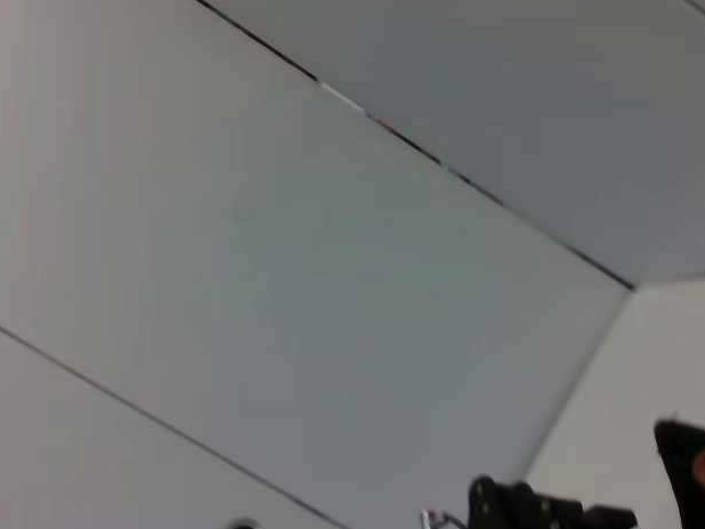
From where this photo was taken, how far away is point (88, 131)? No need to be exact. around 75 cm
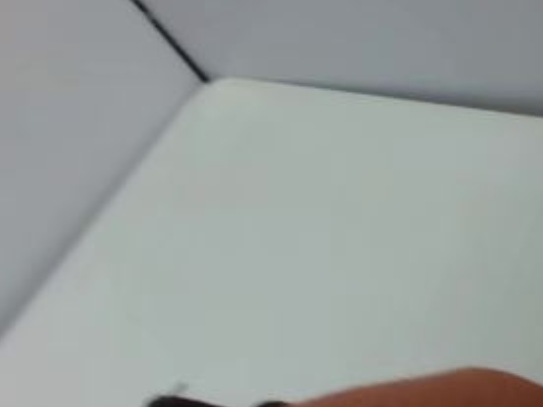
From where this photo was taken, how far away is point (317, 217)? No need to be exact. around 64 cm
